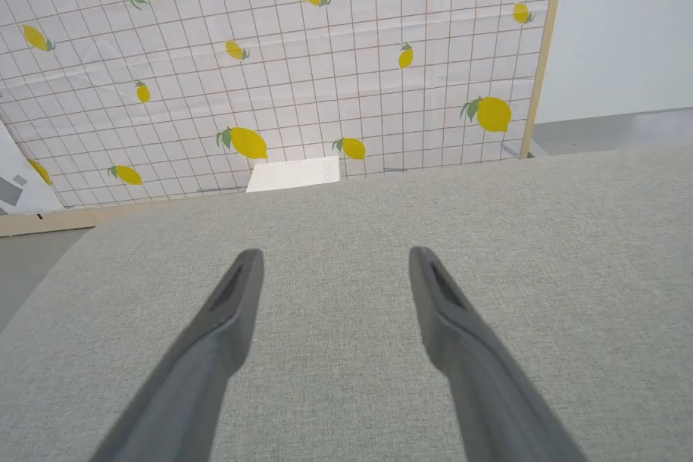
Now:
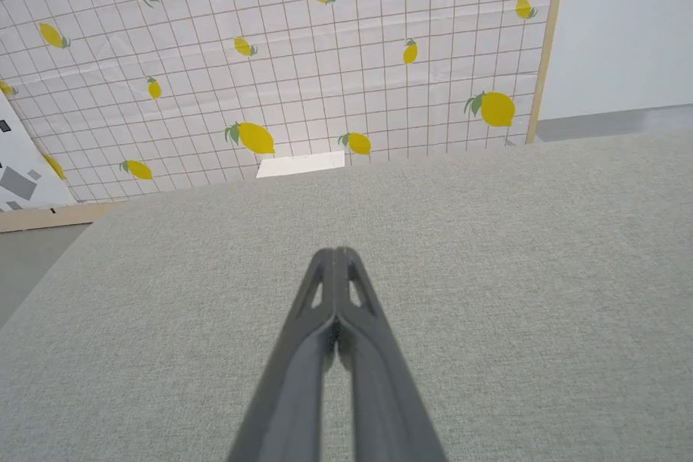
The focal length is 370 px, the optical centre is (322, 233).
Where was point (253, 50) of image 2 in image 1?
[245, 53]
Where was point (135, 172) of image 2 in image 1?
[124, 177]
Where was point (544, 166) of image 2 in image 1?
[547, 185]
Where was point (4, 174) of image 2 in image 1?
out of view
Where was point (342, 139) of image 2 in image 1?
[337, 144]
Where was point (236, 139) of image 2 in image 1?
[228, 144]
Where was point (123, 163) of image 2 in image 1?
[111, 169]
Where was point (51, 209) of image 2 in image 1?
[38, 214]
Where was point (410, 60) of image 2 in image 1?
[405, 65]
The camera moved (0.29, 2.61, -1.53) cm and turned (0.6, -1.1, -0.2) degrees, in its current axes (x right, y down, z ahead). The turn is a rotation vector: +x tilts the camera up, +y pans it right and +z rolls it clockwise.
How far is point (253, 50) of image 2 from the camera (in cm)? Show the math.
In image 1: (245, 53)
Lens distortion: small
Without the rotation = (245, 53) rotated by (-0.6, 1.1, 0.2) degrees = (253, 58)
Parallax in y = 58 - 50 = 8 px, too small to triangulate
Depth ≈ 81.7 cm
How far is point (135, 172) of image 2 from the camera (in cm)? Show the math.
In image 1: (124, 177)
Lens distortion: small
Without the rotation = (124, 177) rotated by (-0.6, 1.1, 0.2) degrees = (134, 181)
Parallax in y = 181 - 172 = 9 px, too small to triangulate
Depth ≈ 102.5 cm
